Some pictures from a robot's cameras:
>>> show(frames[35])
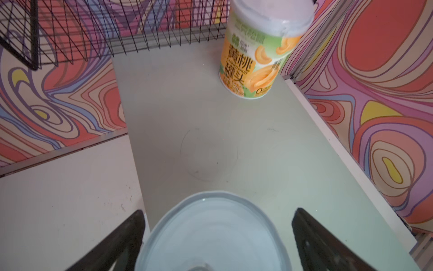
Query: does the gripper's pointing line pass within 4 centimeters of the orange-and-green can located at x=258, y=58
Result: Nope
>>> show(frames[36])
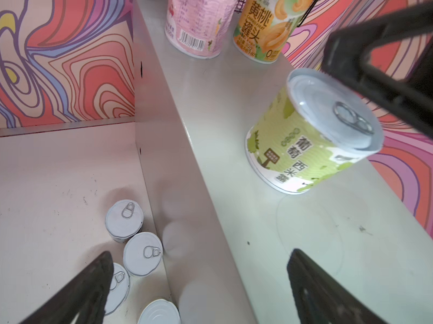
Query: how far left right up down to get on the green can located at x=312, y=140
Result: Right by 7.3 centimeters and up by 4.5 centimeters
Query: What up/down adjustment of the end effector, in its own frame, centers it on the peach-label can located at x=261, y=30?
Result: Up by 12.0 centimeters
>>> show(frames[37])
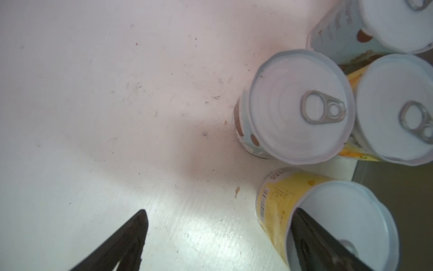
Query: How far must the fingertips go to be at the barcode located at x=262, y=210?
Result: Approximately 5.8 centimeters
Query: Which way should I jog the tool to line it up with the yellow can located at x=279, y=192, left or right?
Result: Right
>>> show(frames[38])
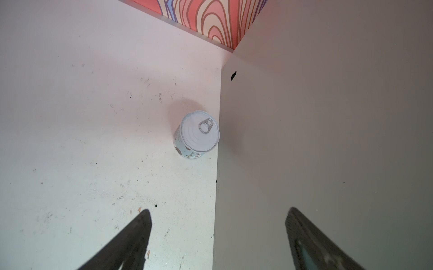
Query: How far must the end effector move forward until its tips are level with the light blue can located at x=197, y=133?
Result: Approximately 17.8 centimeters
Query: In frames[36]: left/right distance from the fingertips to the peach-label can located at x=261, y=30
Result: Right by 8.1 centimeters
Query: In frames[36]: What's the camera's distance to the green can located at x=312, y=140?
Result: Approximately 11.6 centimeters
